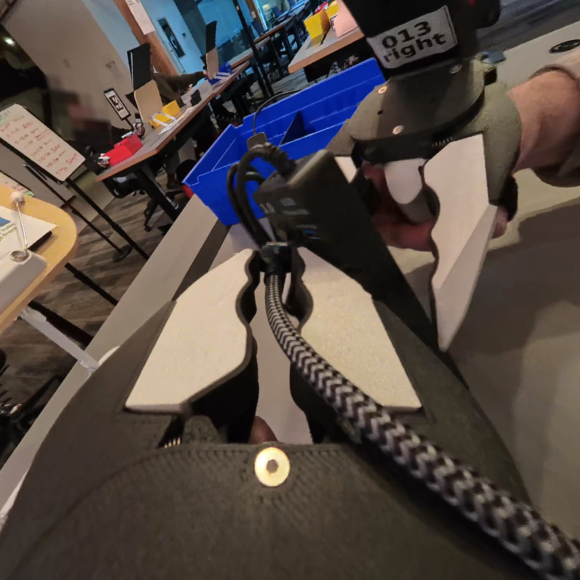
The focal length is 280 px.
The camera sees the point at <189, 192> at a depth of 2.616 m.
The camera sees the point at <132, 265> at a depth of 2.523 m.
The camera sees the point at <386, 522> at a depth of 0.046 m.
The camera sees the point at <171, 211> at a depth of 2.397 m.
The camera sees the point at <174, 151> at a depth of 2.129 m.
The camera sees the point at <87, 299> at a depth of 2.462 m.
